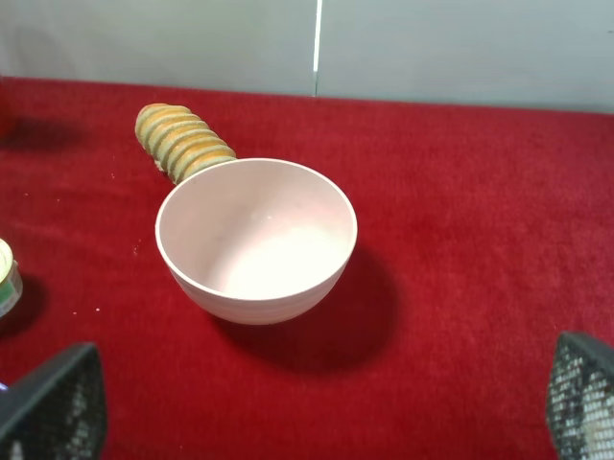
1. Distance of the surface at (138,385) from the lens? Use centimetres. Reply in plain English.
In this image, the depth of the surface at (138,385) is roughly 40.8 cm.
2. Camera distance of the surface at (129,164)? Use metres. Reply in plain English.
Looking through the camera, the surface at (129,164) is about 0.569 m away.
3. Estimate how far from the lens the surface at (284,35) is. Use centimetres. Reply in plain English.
Seen from the camera, the surface at (284,35) lies at a depth of 64.4 cm.
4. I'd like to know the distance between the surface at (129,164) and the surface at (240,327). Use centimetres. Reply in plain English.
As the crow flies, the surface at (129,164) to the surface at (240,327) is 22.2 cm.
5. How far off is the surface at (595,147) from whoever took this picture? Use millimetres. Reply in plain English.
From the lens, the surface at (595,147) is about 633 mm away.
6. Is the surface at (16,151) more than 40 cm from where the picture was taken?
yes
